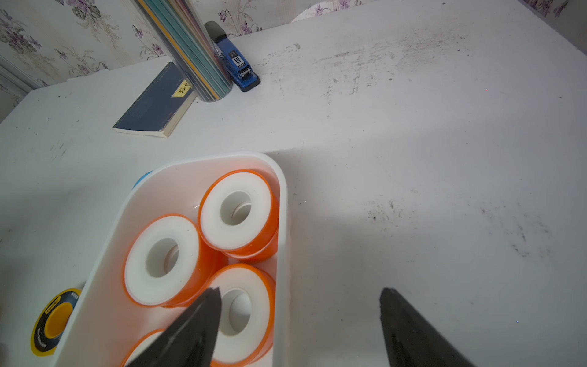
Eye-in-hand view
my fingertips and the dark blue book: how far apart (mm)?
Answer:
400 mm
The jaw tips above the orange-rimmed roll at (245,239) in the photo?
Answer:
no
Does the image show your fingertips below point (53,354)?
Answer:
no
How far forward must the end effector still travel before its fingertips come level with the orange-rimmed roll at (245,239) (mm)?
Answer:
68 mm
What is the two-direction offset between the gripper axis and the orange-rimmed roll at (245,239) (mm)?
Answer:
42 mm to the left, 26 mm down
